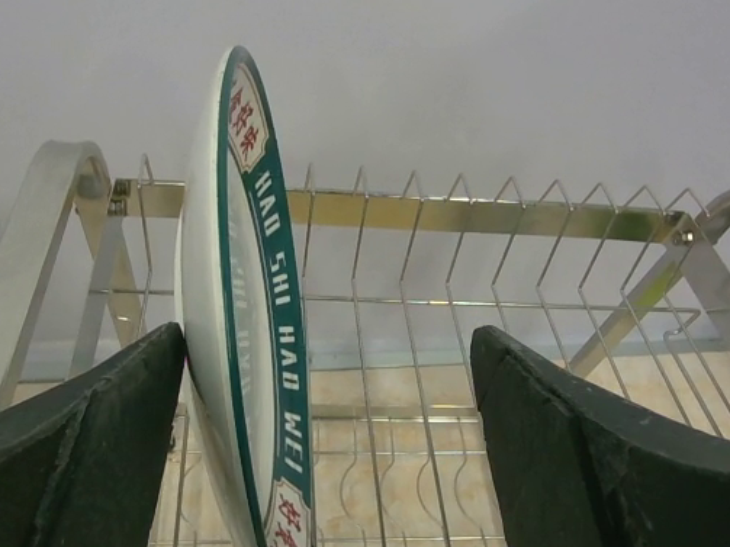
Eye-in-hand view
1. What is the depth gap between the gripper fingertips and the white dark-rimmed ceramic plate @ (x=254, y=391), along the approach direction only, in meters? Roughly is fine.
0.04
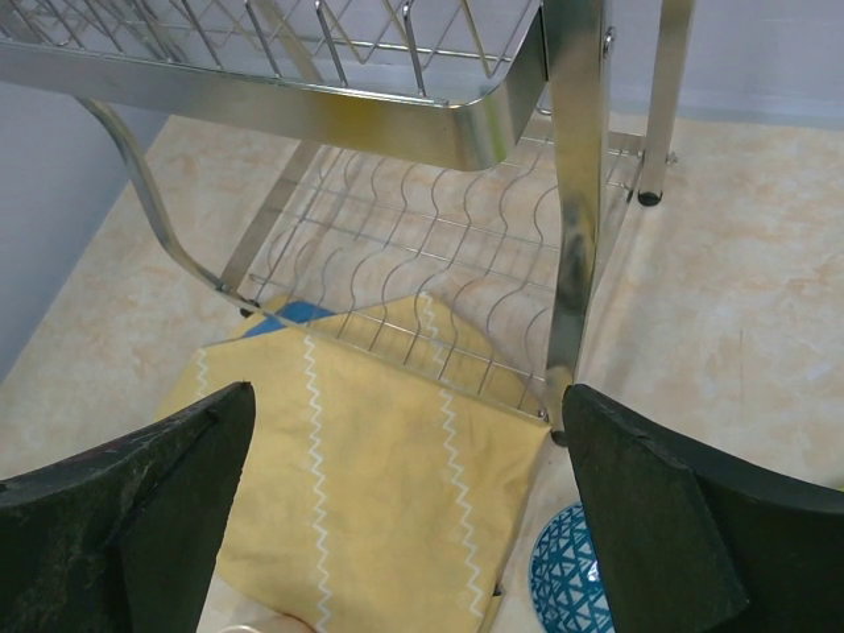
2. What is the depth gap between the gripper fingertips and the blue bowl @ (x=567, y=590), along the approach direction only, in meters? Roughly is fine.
0.01
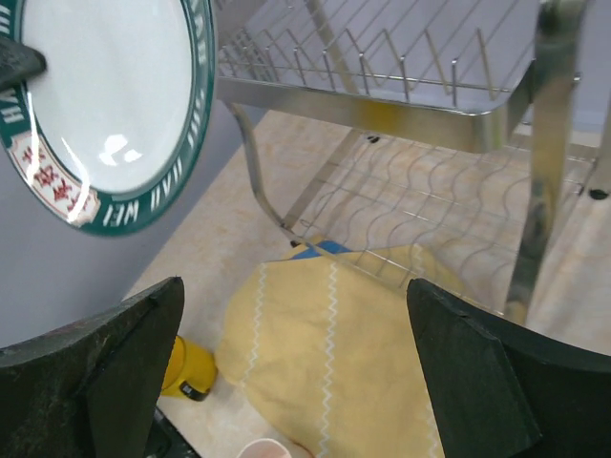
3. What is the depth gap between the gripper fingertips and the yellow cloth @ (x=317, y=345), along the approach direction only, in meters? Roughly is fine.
0.14
